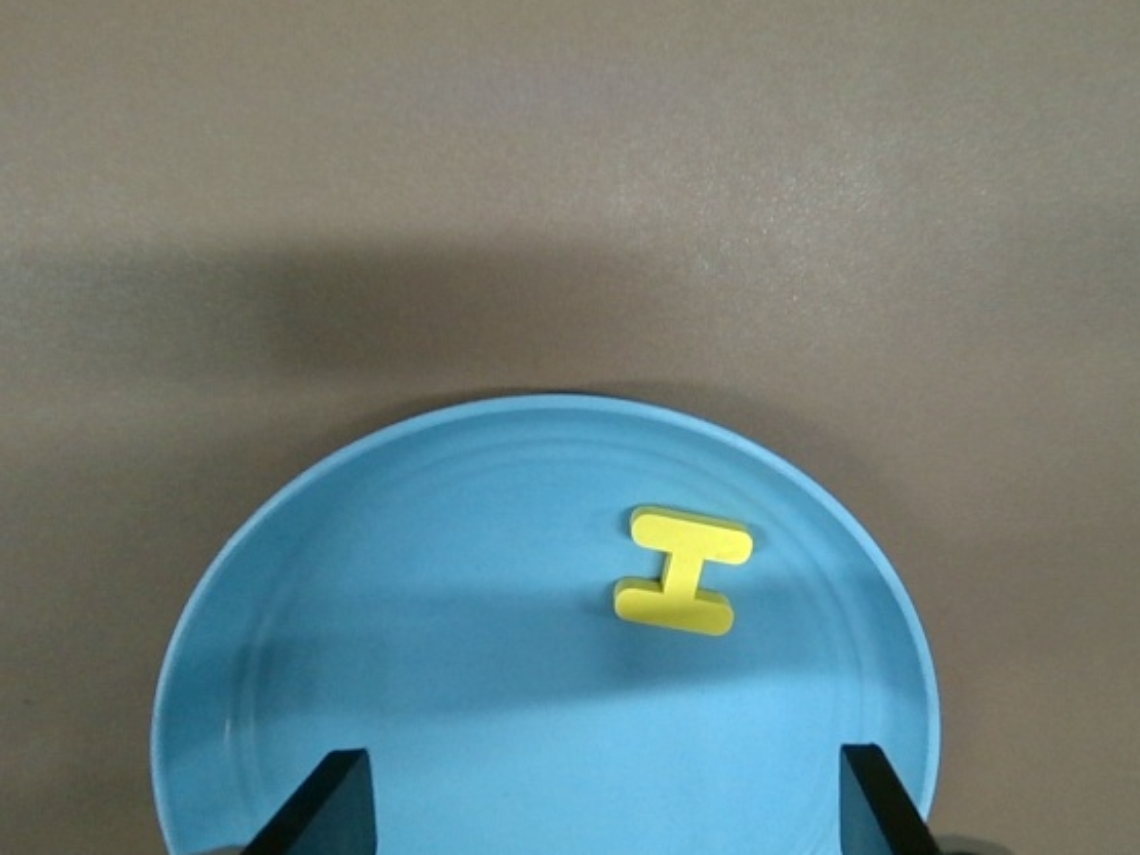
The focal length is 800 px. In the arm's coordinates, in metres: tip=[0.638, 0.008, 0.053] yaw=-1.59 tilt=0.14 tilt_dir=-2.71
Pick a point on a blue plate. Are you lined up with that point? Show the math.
Blue plate: at (603, 784)
Going straight down, the gripper lands at: (607, 647)
Gap right in the picture ≈ -0.002 m
Gap up in the picture ≈ -0.042 m
Picture right, in the arm's axes = (cos(yaw), sin(yaw)) = (cos(-1.59), sin(-1.59)) = (-0.019, -1.000)
Picture up, in the arm's axes = (-sin(yaw), cos(yaw)) = (1.000, -0.019)
Move = gap right × picture right + gap up × picture up = -0.002 × (-0.019, -1.000) + (-0.042) × (1.000, -0.019) = (-0.042, 0.003) m
Goal = tip + move = (0.638, 0.008) + (-0.042, 0.003) = (0.596, 0.011) m
Distance to move = √((-0.042)² + 0.003²) = 0.042 m
Lined up (within 0.02 m)? 0.042 ≥ 0.02, so no
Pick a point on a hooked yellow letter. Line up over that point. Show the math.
Hooked yellow letter: at (671, 603)
Going straight down, the gripper lands at: (607, 647)
Gap right in the picture ≈ 0.017 m
Gap up in the picture ≈ 0.014 m
Picture right, in the arm's axes = (cos(yaw), sin(yaw)) = (cos(-1.59), sin(-1.59)) = (-0.019, -1.000)
Picture up, in the arm's axes = (-sin(yaw), cos(yaw)) = (1.000, -0.019)
Move = gap right × picture right + gap up × picture up = 0.017 × (-0.019, -1.000) + 0.014 × (1.000, -0.019) = (0.014, -0.017) m
Goal = tip + move = (0.638, 0.008) + (0.014, -0.017) = (0.652, -0.009) m
Distance to move = √(0.014² + (-0.017)²) = 0.022 m
Lined up before the move (within 0.02 m)? 0.022 ≥ 0.02, so no
